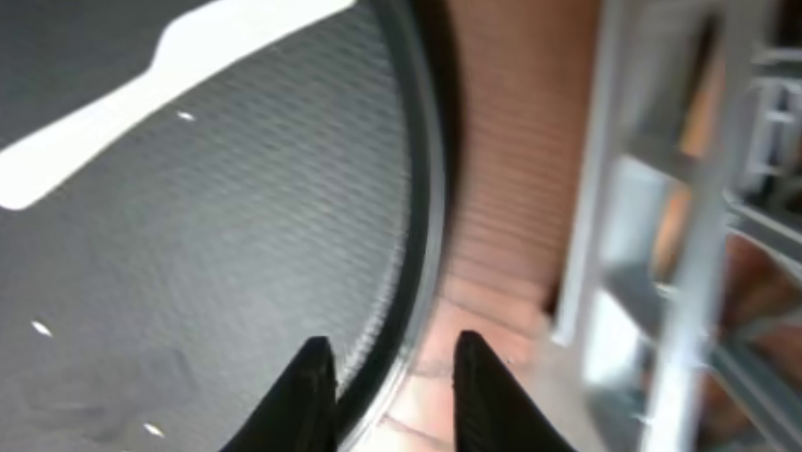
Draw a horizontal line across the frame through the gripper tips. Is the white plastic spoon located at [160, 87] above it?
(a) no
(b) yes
b
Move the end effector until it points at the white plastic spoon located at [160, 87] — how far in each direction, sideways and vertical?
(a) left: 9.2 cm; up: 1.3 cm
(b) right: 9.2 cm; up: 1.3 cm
a
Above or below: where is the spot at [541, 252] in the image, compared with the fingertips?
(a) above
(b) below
a
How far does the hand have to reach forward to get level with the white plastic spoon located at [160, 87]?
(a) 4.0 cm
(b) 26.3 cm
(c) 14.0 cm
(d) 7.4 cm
c
